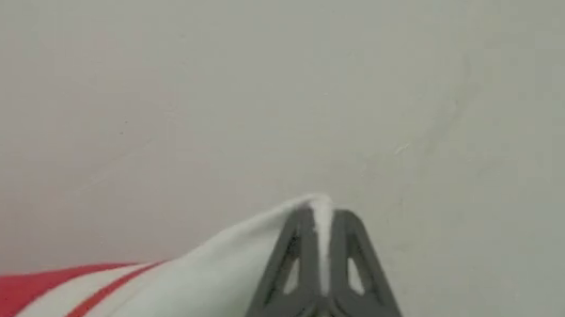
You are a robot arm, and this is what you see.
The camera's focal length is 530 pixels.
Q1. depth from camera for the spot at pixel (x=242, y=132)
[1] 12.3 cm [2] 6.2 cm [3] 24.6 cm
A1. [3] 24.6 cm

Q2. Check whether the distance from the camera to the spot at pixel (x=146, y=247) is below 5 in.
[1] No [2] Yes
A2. [1] No

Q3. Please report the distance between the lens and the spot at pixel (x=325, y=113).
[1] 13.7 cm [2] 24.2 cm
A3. [2] 24.2 cm

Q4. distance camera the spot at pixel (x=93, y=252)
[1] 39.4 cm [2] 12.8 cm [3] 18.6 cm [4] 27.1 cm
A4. [4] 27.1 cm

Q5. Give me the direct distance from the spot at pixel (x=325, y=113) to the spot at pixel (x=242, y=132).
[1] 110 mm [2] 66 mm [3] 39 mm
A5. [3] 39 mm

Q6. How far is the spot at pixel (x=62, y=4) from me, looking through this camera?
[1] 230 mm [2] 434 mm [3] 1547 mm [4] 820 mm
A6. [1] 230 mm

